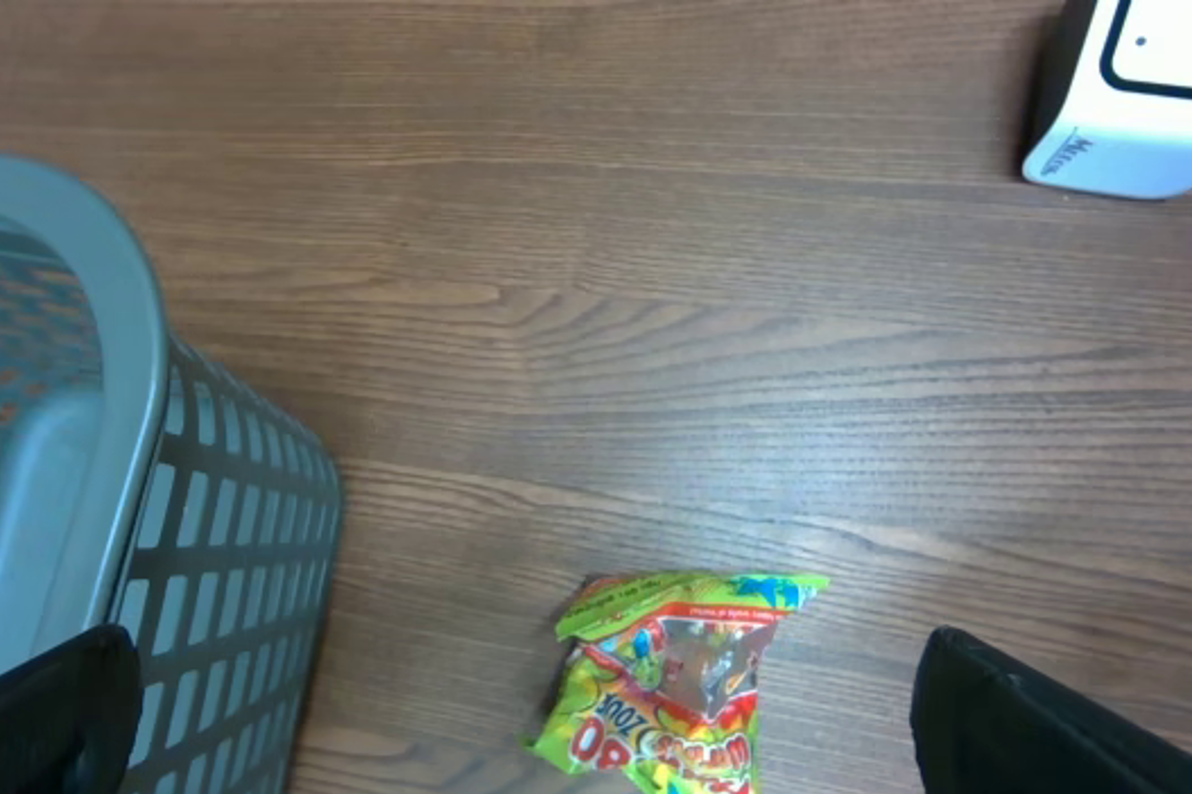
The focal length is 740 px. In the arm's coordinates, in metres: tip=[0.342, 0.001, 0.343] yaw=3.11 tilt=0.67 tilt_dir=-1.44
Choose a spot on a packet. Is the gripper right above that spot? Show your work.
Packet: at (657, 709)
Going straight down, the gripper lands at: (586, 588)
Offset right in the picture: about 0.037 m
Offset up in the picture: about -0.060 m
Picture right, in the arm's axes = (cos(yaw), sin(yaw)) = (cos(3.11), sin(3.11)) = (-1.000, 0.032)
Picture up, in the arm's axes = (-sin(yaw), cos(yaw)) = (-0.032, -1.000)
Move = offset right * picture right + offset up * picture up = 0.037 * (-1.000, 0.032) + (-0.060) * (-0.032, -1.000) = (-0.035, 0.061) m
Target = tip + move = (0.342, 0.001) + (-0.035, 0.061) = (0.307, 0.062) m
Distance to move = sqrt((-0.035)^2 + 0.061^2) = 0.070 m
Lined up (within 0.02 m)? 0.070 >= 0.02, so no
